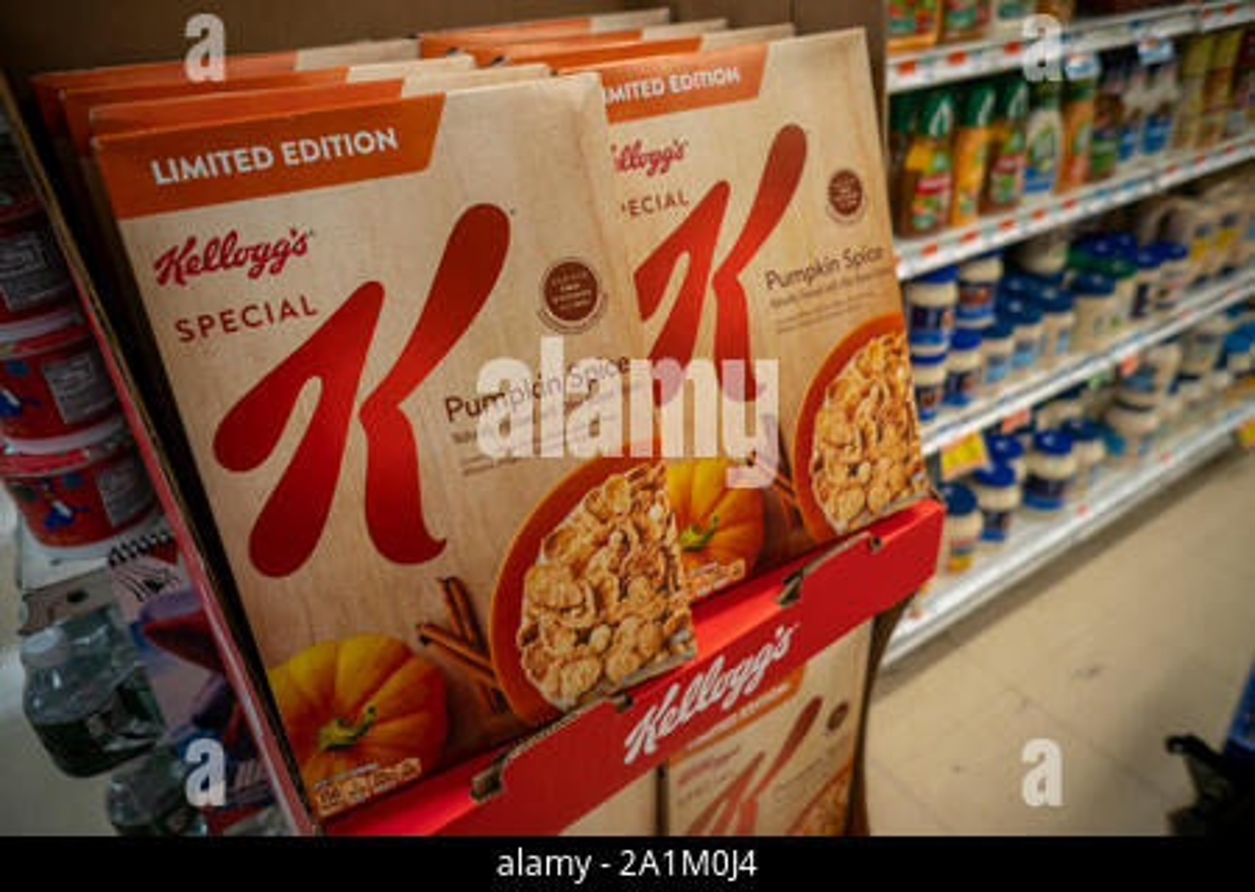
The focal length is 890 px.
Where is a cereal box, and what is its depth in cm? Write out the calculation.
Location: (414, 416)
Edge pixels: (330, 110), (497, 740)
Size in pixels = √((497 - 330)² + (740 - 110)²) = 652 px
Actual size ≈ 27.0 cm
Depth = focal length · actual size / size in pixels = 890 · 27.0 / 652 = 36.9 cm
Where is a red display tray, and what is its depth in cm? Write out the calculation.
Location: (673, 698)
Edge pixels: (333, 832), (941, 525)
Size in pixels = √((941 - 333)² + (832 - 525)²) = 681 px
Actual size ≈ 33.9 cm
Depth = focal length · actual size / size in pixels = 890 · 33.9 / 681 = 44.3 cm
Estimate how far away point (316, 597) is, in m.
0.365
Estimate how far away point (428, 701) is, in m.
0.391
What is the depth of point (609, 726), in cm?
42.1
